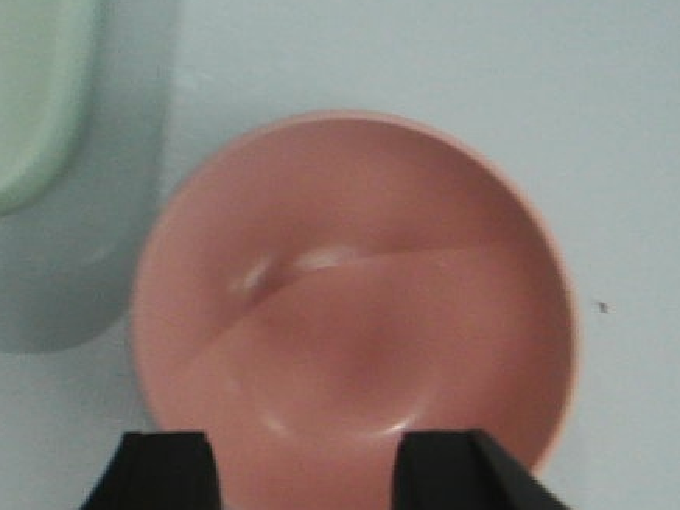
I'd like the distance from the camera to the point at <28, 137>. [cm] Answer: 24 cm
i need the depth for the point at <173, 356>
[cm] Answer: 25 cm
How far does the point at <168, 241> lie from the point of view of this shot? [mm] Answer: 240 mm
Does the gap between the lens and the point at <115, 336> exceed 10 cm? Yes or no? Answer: yes
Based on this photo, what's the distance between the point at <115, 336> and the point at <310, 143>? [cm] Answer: 11 cm
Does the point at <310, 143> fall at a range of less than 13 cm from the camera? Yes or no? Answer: no
